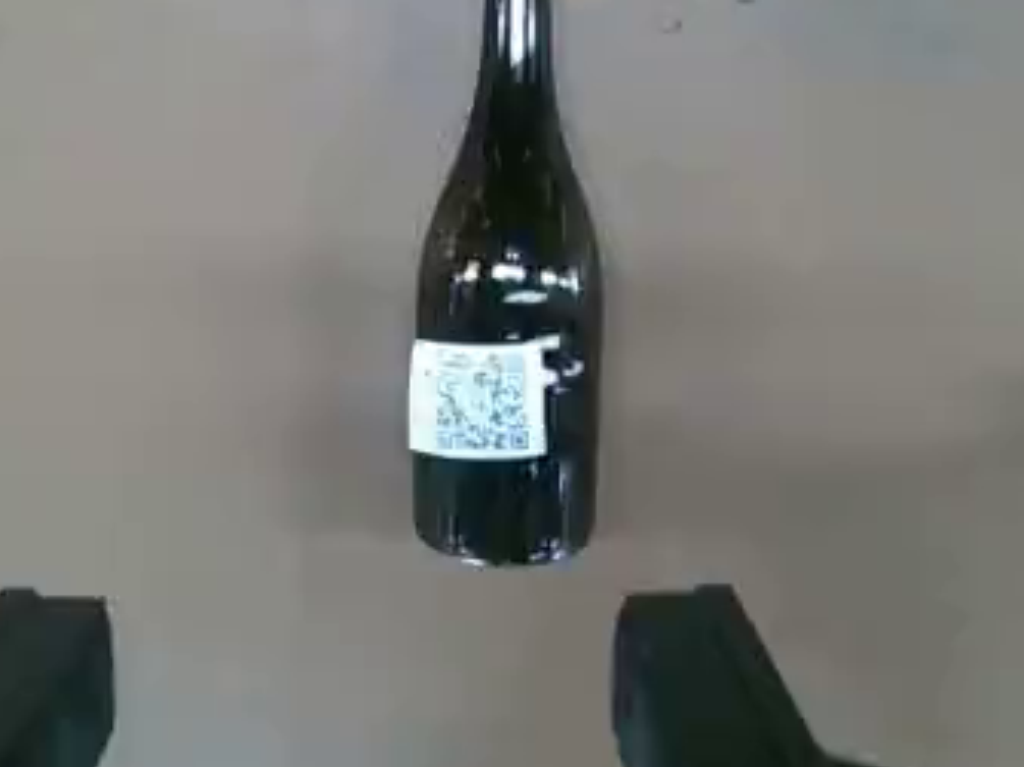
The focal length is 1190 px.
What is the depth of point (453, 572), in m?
0.610
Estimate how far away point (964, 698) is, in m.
0.608
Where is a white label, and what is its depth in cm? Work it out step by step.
Pixel: (484, 398)
Edge pixels: (411, 398), (545, 398)
Span in pixels = 545 - 411 = 134 px
Physical span ~ 6.1 cm
Depth = focal length * physical span / span in pixels = 1190 * 6.1 / 134 = 54.2 cm
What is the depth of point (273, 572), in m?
0.615
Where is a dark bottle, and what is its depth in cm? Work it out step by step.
Pixel: (512, 249)
Edge pixels: (429, 227), (594, 233)
Span in pixels = sqrt((594 - 429)**2 + (233 - 227)**2) = 165 px
Physical span ~ 7.5 cm
Depth = focal length * physical span / span in pixels = 1190 * 7.5 / 165 = 54.1 cm
